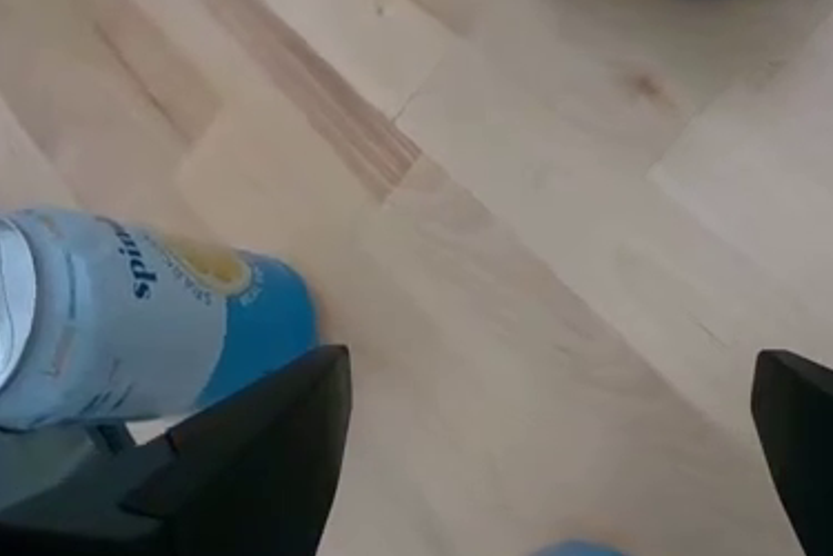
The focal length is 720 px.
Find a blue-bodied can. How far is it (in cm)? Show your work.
Position in the image: (87, 319)
Edge pixels: (109, 219), (109, 421)
Span in the image = 421 − 219 = 202 px
Physical span ≈ 6.0 cm
Distance from the camera = focal length × physical span ÷ span in the image = 720 × 6.0 ÷ 202 = 21.4 cm
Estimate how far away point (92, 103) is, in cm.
37.2
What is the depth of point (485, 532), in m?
0.26
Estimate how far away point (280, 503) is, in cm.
7.8
